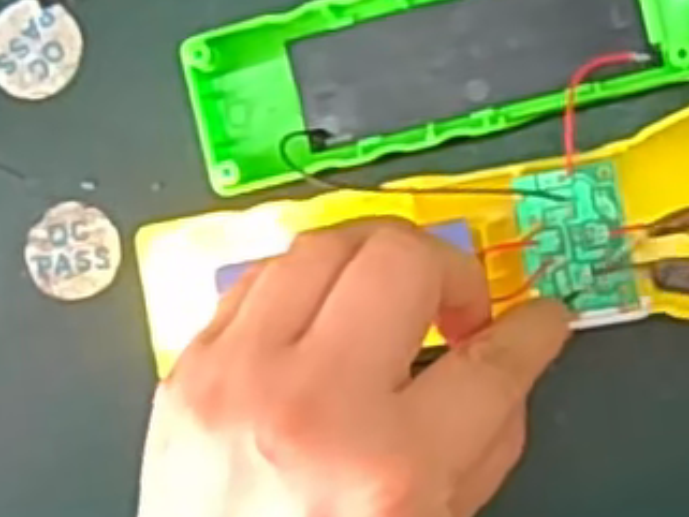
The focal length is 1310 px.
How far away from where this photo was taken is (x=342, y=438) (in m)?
0.25

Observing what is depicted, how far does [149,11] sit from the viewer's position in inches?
14.02

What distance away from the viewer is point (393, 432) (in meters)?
0.25

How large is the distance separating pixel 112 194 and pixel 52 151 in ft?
0.07

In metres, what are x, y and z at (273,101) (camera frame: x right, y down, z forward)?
(-0.019, -0.042, 0.348)

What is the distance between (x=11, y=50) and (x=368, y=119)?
0.336 feet

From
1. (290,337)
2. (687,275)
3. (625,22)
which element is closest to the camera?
(290,337)

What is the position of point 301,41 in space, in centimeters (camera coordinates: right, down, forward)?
(-1.1, -5.7, 34.4)

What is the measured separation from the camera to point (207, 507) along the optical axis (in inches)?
10.24

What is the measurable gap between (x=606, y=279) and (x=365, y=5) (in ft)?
0.30

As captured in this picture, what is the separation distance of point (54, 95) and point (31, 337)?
68 millimetres

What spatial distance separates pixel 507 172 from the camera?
12.64 inches

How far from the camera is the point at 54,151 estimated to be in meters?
0.36

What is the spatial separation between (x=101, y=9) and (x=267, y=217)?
0.08 meters

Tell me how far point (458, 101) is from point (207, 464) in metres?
0.13

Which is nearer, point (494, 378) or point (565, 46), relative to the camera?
point (494, 378)

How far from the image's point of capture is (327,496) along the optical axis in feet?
0.81

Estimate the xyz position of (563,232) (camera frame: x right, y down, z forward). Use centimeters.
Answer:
(5.3, -0.6, 31.7)

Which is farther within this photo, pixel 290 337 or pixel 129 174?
pixel 129 174

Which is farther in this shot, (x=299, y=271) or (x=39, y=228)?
(x=39, y=228)

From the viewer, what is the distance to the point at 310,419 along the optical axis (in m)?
0.25

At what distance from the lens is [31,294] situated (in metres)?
0.36

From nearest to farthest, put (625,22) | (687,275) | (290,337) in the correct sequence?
(290,337), (687,275), (625,22)
